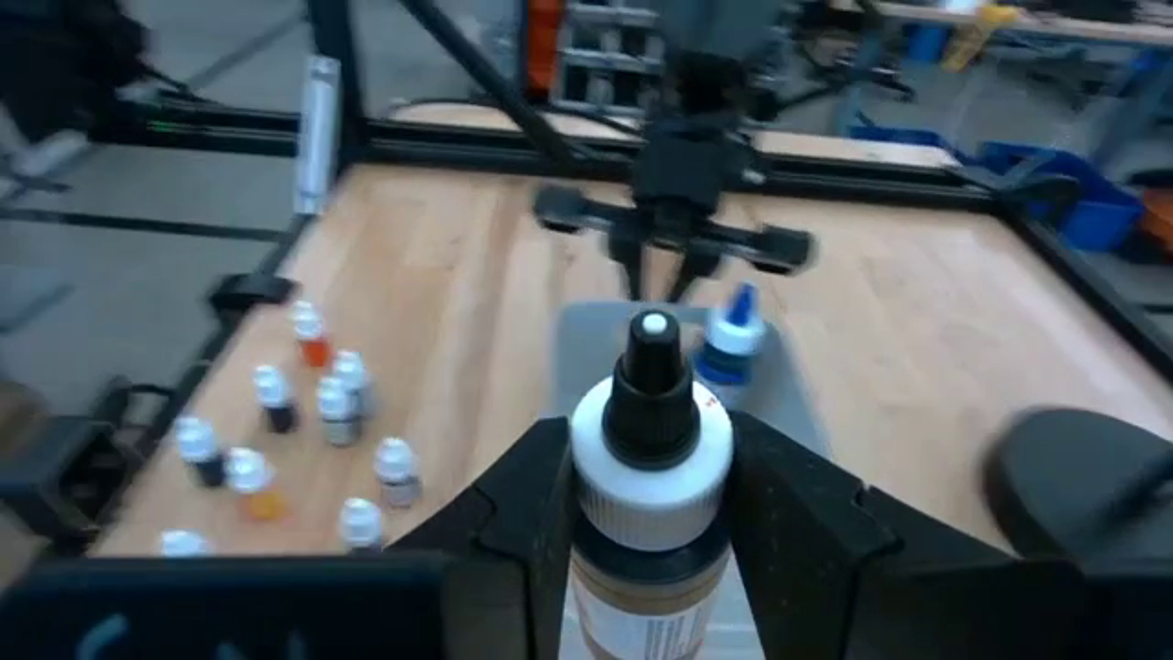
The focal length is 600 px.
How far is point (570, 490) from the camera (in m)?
0.093
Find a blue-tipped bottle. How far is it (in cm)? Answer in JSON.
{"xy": [735, 329], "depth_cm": 31.5}
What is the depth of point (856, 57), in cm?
229.1
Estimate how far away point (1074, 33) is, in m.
1.935
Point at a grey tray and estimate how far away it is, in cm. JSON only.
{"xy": [596, 349], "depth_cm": 32.9}
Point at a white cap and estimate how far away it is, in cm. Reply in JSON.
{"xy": [360, 519], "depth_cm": 28.4}
